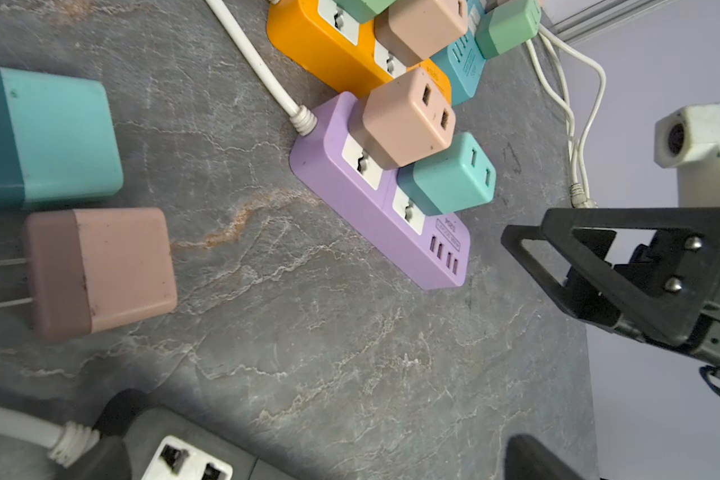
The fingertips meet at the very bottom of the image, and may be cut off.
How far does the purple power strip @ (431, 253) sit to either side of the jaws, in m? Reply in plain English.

The side-to-side move that centers the gripper on the purple power strip @ (431, 253) is 0.088 m to the right.

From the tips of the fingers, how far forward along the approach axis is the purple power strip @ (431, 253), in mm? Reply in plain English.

The purple power strip @ (431, 253) lies ahead of the gripper tips, along the gripper axis, by 171 mm.

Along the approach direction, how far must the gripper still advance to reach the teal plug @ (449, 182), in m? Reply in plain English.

The axial distance from the jaws to the teal plug @ (449, 182) is 0.157 m.

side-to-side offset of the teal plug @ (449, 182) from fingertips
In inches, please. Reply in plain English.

Laterally, the teal plug @ (449, 182) lies away from the gripper tips by 3.4 in to the right.

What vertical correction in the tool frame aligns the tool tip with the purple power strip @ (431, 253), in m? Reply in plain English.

The up/down offset of the purple power strip @ (431, 253) from the tool axis, in the gripper's frame, is 0.037 m down.

